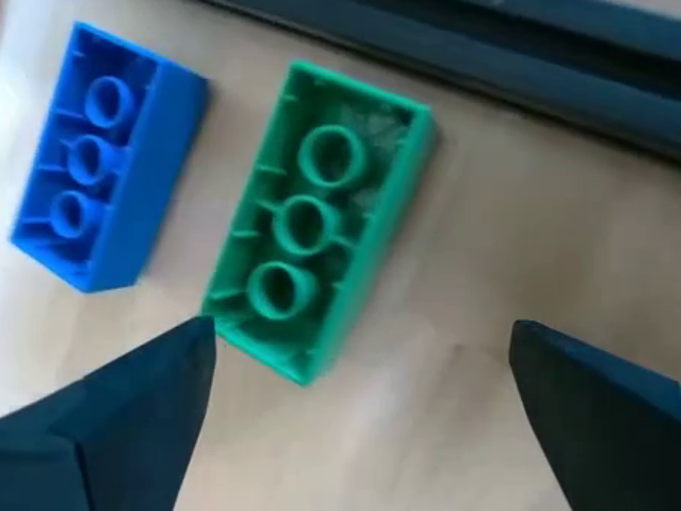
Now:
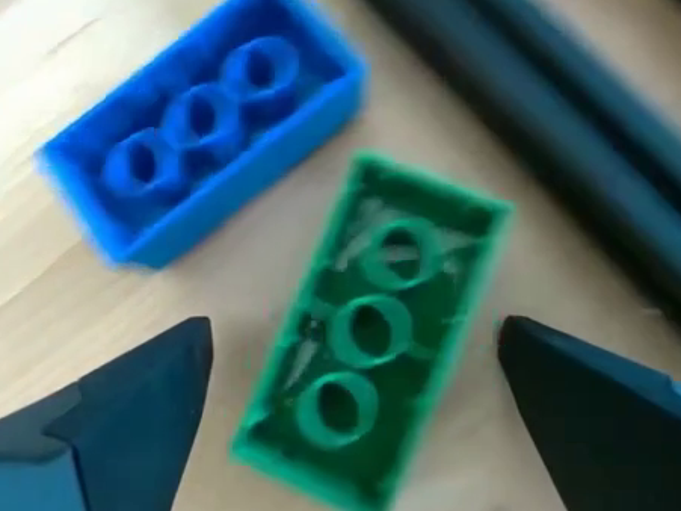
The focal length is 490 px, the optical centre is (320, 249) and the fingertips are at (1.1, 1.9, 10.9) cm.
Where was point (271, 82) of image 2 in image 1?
[117, 110]
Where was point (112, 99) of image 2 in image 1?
[33, 174]
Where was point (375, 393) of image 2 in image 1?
[311, 277]
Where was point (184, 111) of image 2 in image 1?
[78, 157]
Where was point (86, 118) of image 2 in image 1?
[25, 199]
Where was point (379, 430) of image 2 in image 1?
[312, 307]
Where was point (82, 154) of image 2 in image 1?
[42, 225]
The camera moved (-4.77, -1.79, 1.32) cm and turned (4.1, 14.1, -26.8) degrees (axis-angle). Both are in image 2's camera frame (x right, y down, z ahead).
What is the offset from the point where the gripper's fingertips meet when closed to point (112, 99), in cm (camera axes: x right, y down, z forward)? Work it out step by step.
Match in image 1: (33, 174)
Lens distortion: small
Corrected for the turn = (33, 174) rotated by (-4.1, -14.1, 26.8) degrees = (-73, 26)
Shift in x = -73 - 112 = -185 px
Pixels from centre = -73 - 320 = -393 px
Depth = (focal length * move right - pixels from centre * move ahead) / shift = (490 * (-4.77) - (-393) * 1.32) / (-185) = (-2337.3 - (-518.76)) / (-185) = -1818.54 / (-185) = 9.8 cm
Right of the camera = (x - centre x) * depth / focal length = (112 - 320) * 9.8 / 490 = -4.2 cm
Down from the camera = (y - centre y) * depth / focal length = (99 - 249) * 9.8 / 490 = -3.0 cm
Offset = (right, down, depth) - fingertips = (-4.2, -3.0, 9.8) - (1.1, 1.9, 10.9) = (-5.3, -4.9, -1.1) cm
Would the fingertips close on that exact spot? no
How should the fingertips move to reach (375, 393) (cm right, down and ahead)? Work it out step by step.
Match in image 1: (311, 277)
Lens distortion: small
Corrected for the turn = (311, 277) rotated by (-4.1, -14.1, 26.8) degrees = (171, 277)
Shift in x = 171 - 375 = -204 px
Pixels from centre = 171 - 320 = -149 px
Depth = (focal length * move right - pixels from centre * move ahead) / shift = (490 * (-4.77) - (-149) * 1.32) / (-204) = (-2337.3 - (-196.68)) / (-204) = -2140.62 / (-204) = 10.5 cm
Right of the camera = (x - centre x) * depth / focal length = (375 - 320) * 10.5 / 490 = 1.2 cm
Down from the camera = (y - centre y) * depth / focal length = (393 - 249) * 10.5 / 490 = 3.1 cm
Offset = (right, down, depth) - fingertips = (1.2, 3.1, 10.5) - (1.1, 1.9, 10.9) = (0.1, 1.2, -0.4) cm
Would the fingertips close on that exact spot? maybe
